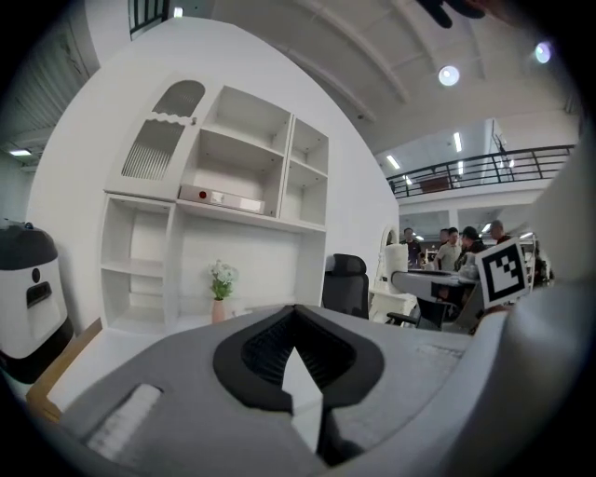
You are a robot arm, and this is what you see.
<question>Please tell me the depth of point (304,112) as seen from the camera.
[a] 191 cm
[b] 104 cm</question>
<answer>[b] 104 cm</answer>
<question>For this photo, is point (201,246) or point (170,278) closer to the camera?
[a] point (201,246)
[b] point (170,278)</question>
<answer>[b] point (170,278)</answer>
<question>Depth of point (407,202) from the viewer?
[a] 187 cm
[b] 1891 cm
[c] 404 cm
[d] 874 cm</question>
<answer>[c] 404 cm</answer>
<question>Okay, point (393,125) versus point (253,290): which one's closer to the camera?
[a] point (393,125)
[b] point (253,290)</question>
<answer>[b] point (253,290)</answer>
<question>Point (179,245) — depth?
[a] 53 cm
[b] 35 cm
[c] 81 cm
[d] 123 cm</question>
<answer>[a] 53 cm</answer>
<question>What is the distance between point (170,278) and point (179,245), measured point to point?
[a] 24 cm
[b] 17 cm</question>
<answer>[b] 17 cm</answer>
